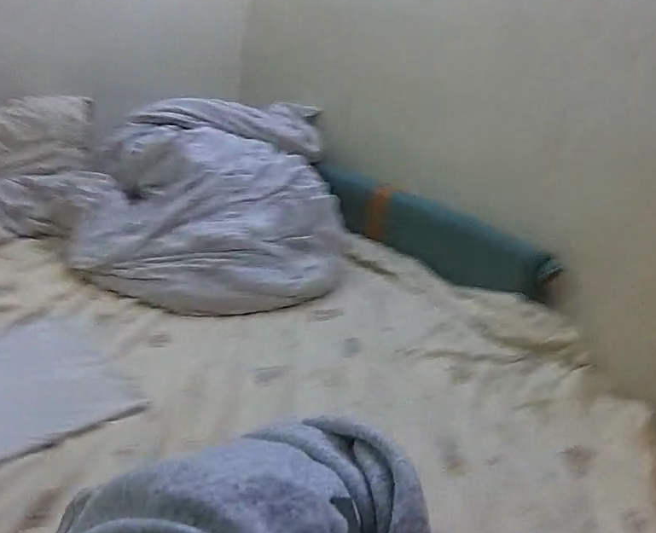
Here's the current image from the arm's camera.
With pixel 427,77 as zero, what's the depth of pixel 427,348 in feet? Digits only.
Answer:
-1.2
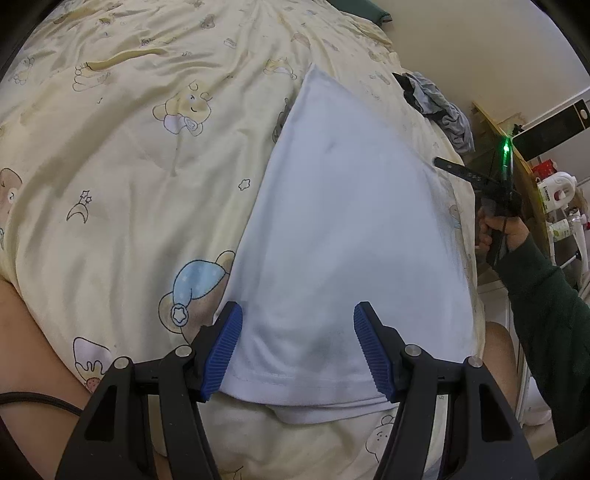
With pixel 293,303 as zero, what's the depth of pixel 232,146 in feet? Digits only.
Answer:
0.1
